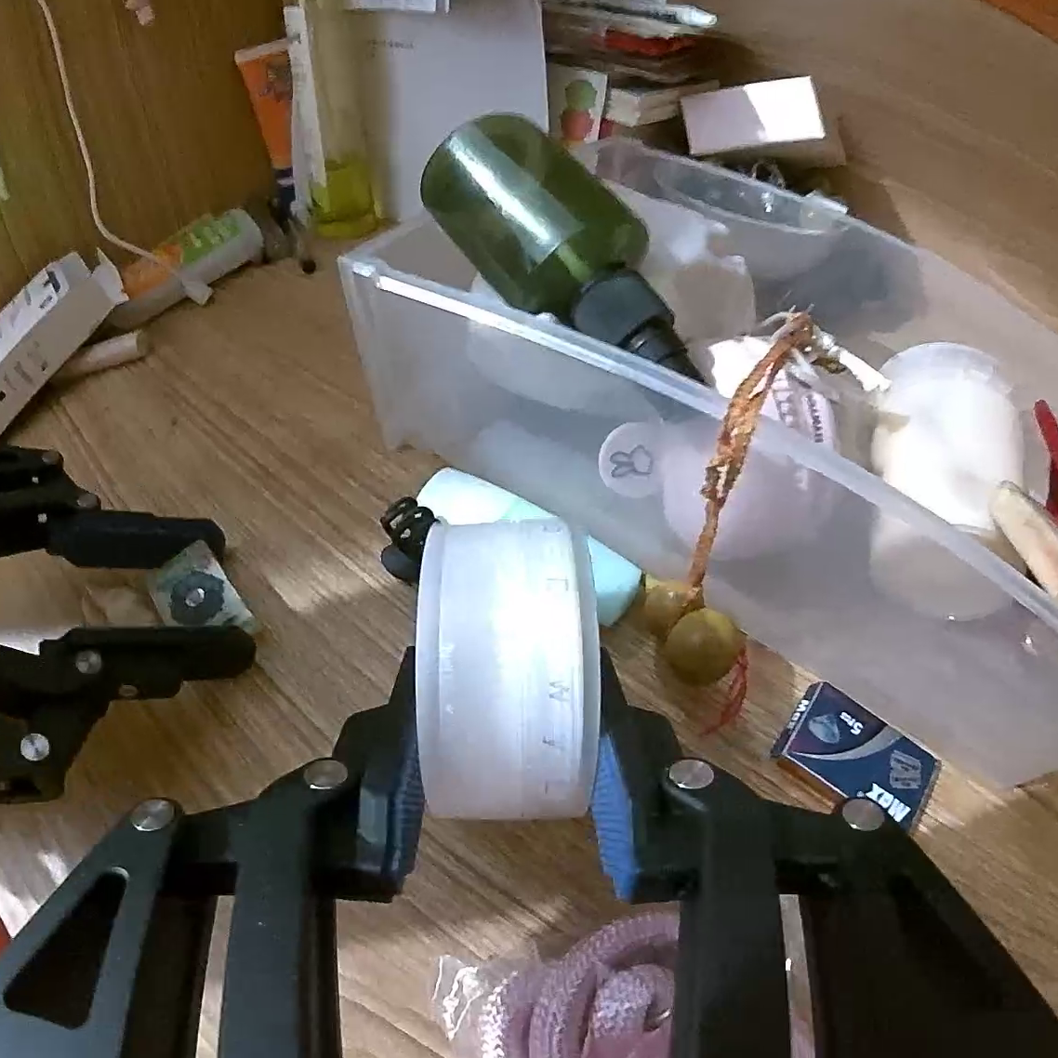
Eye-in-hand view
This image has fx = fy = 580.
**Where in the image do you see the blue box, and how far from the camera (in centimetres)?**
(860,759), 12.4 cm

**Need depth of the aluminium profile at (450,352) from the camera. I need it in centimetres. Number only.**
not in this picture

**Give a pixel on a white round jar, and its distance along the optical axis in centimetres.**
(511,652), 9.3 cm

